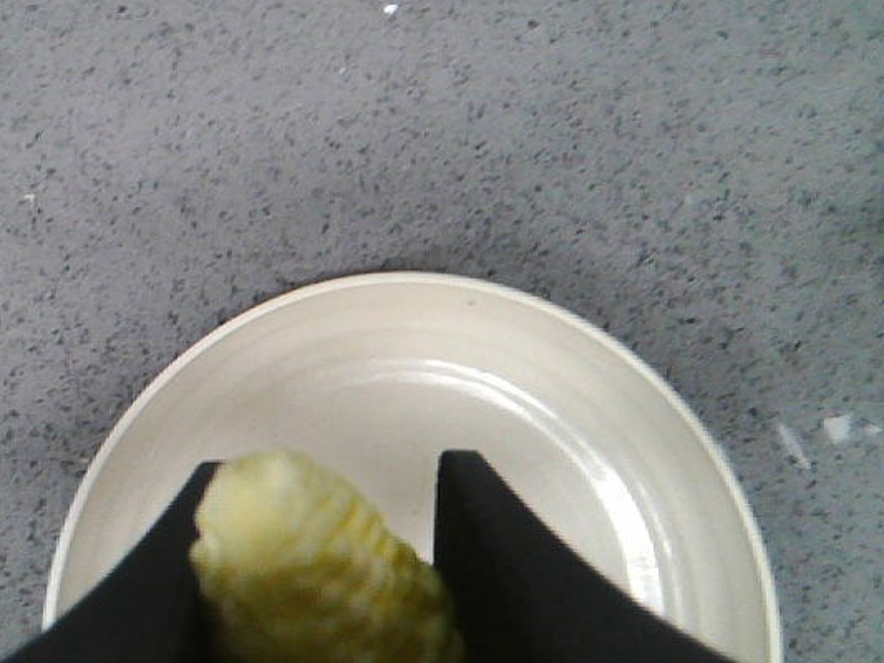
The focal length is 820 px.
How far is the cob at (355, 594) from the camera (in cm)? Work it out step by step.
Physical span ≈ 2.5 cm
Opposite edges: (201, 594), (446, 594)
Apparent span = 446 - 201 = 245 px
Distance from the camera = focal length * physical span / apparent span = 820 * 2.5 / 245 = 8.4 cm
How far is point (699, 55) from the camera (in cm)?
28.1
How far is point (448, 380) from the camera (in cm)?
24.9
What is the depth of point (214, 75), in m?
0.281
